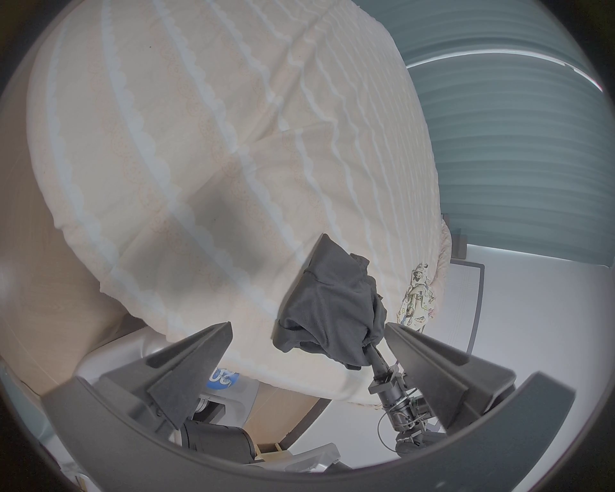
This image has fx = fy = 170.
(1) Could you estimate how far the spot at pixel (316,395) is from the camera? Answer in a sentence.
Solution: From the lens, the spot at pixel (316,395) is about 31.2 cm away.
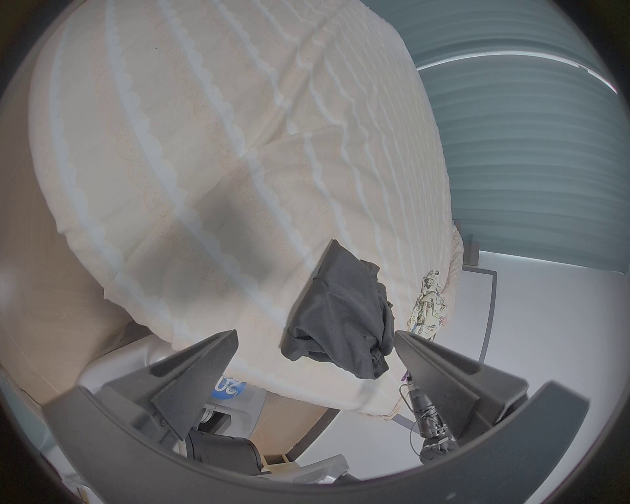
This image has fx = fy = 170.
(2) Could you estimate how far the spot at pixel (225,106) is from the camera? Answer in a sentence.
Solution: From the lens, the spot at pixel (225,106) is about 11.9 cm away.
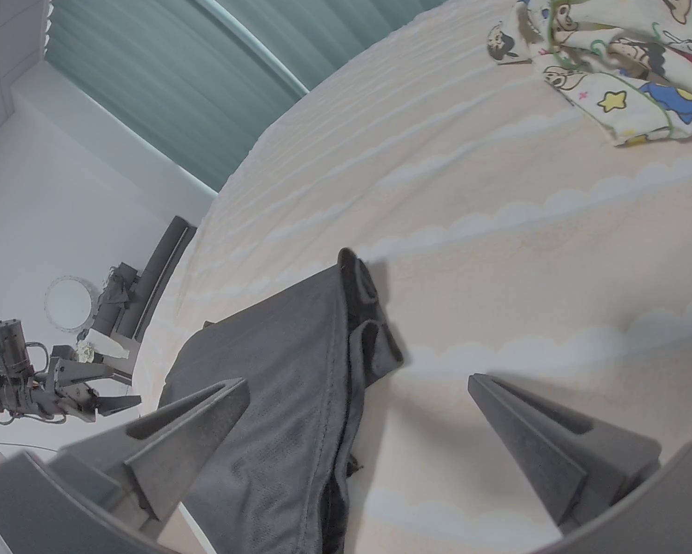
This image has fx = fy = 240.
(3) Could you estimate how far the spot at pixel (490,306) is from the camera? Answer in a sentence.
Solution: From the lens, the spot at pixel (490,306) is about 10.7 cm away.
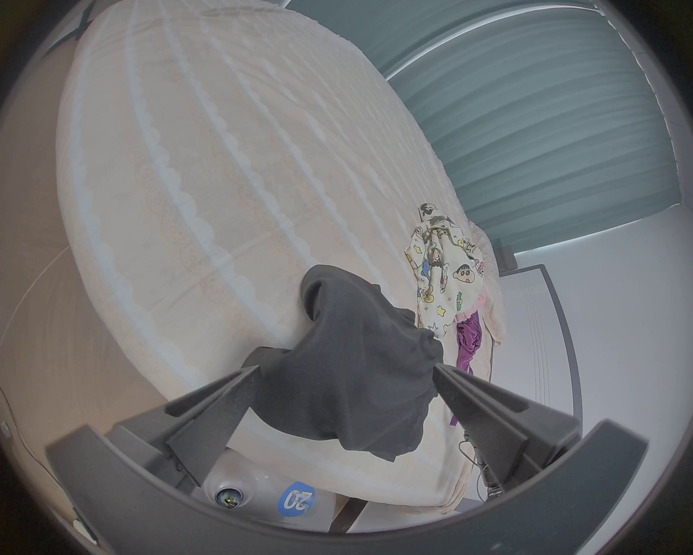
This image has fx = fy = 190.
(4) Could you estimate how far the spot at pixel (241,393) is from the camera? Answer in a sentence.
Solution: From the lens, the spot at pixel (241,393) is about 7.2 cm away.
